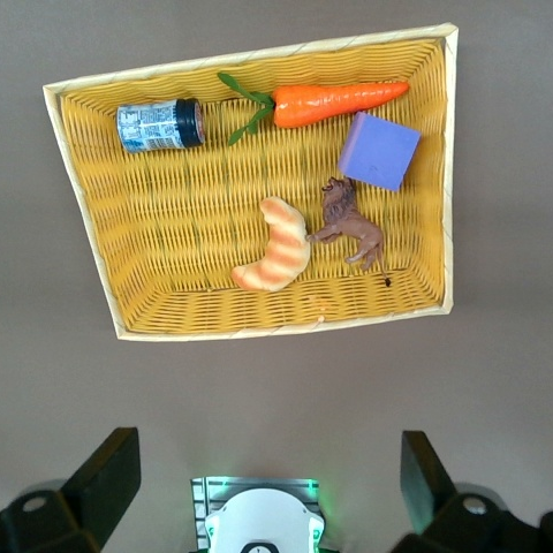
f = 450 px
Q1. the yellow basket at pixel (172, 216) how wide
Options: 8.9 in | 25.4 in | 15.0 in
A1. 15.0 in

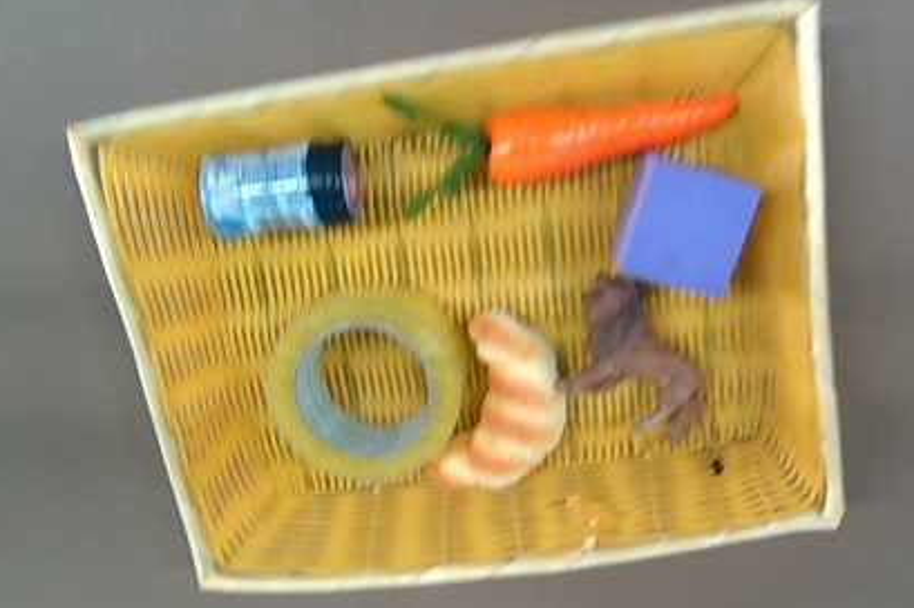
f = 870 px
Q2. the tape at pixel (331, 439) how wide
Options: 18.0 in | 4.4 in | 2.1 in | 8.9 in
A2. 4.4 in

